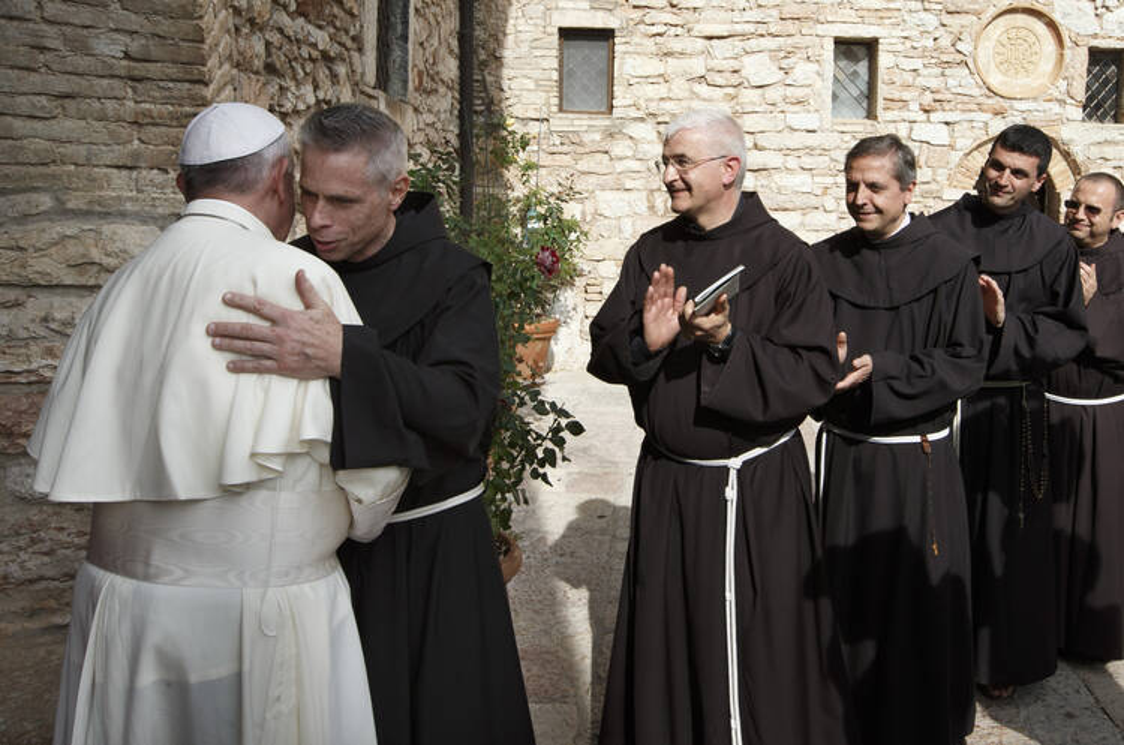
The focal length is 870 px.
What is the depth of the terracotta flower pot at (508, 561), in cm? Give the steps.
Endpoints: (502, 533), (511, 581)
Physical span ≈ 23.5 cm
Span in the image = √((511 − 502)² + (581 − 533)²) = 49 px
Distance from the camera = focal length × physical span ÷ span in the image = 870 × 23.5 ÷ 49 = 417.2 cm
